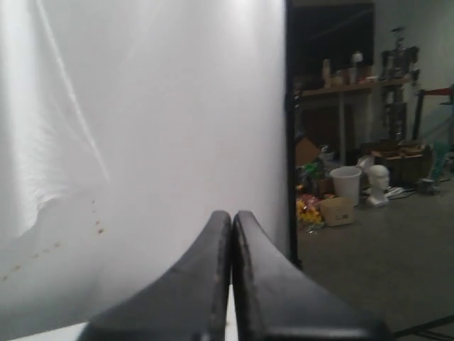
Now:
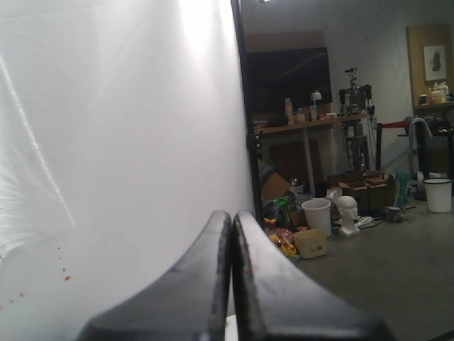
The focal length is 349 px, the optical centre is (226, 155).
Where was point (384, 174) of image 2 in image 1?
[421, 144]
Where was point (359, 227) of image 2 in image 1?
[388, 198]
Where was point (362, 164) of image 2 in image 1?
[399, 133]
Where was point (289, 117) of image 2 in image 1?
[325, 80]
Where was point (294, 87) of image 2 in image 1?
[333, 46]
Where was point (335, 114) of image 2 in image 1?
[375, 78]
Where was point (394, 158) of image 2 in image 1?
[433, 129]
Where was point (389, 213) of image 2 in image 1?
[421, 185]
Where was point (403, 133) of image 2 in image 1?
[447, 101]
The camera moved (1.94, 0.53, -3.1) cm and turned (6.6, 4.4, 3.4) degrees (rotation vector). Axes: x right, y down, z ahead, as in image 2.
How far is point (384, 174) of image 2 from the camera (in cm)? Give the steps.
In image 1: (421, 144)
Lens distortion: small
Without the rotation = (421, 144) rotated by (-6.6, -4.4, -3.4) degrees = (388, 174)
Shift in x = 388 − 384 = 4 px, too small to triangulate
Depth by eye ≈ 381.0 cm
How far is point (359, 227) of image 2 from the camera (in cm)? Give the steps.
In image 1: (388, 198)
Lens distortion: small
Without the rotation = (388, 198) rotated by (-6.6, -4.4, -3.4) degrees = (363, 229)
Shift in x = 363 − 359 = 4 px, too small to triangulate
Depth by eye ≈ 330.9 cm
